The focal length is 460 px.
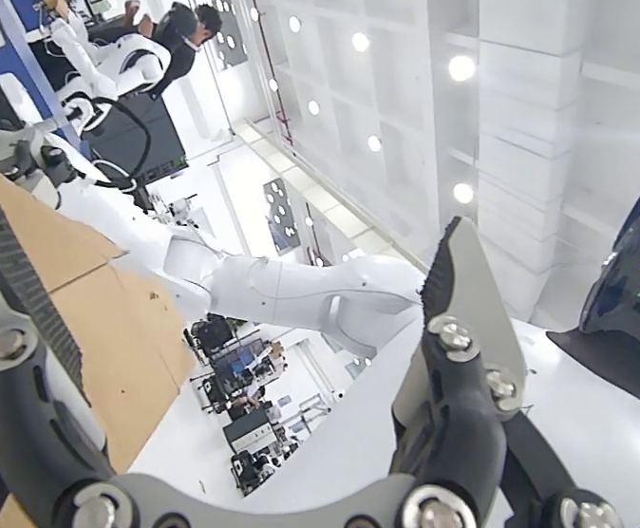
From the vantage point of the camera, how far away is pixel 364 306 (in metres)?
0.622

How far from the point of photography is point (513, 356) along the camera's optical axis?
0.314ft

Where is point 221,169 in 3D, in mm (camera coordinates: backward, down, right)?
(-6686, -1421, -1476)

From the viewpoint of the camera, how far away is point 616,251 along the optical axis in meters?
0.551

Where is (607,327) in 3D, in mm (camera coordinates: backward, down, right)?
(-536, 69, 315)

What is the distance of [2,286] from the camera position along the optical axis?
0.082 metres

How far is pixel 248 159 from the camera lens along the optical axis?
6854 mm

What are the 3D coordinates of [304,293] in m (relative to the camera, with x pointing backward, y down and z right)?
(-0.627, 0.040, -0.022)

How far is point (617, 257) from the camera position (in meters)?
0.542

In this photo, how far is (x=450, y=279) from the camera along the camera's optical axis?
108mm

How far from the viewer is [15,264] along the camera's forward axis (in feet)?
0.294

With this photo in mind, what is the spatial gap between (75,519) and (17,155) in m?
0.275

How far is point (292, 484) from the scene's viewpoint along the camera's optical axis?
0.446 m

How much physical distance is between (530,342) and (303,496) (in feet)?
0.834

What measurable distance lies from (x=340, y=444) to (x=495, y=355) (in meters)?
0.396
